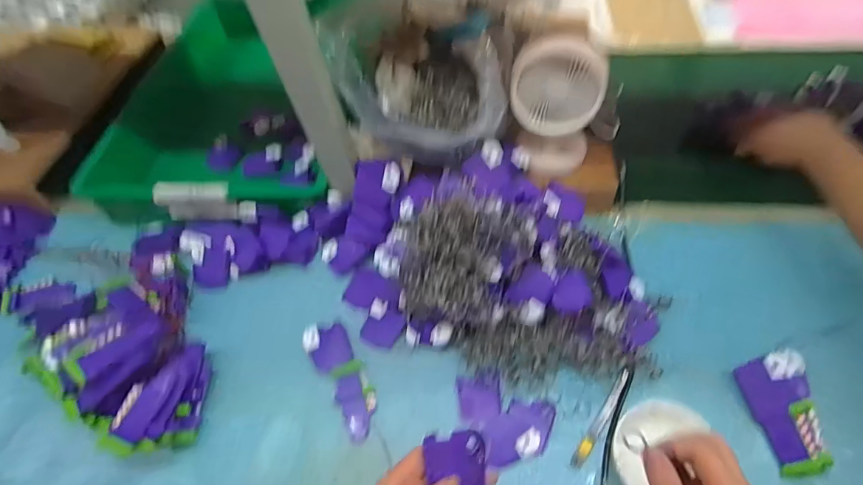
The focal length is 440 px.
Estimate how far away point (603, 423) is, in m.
0.487
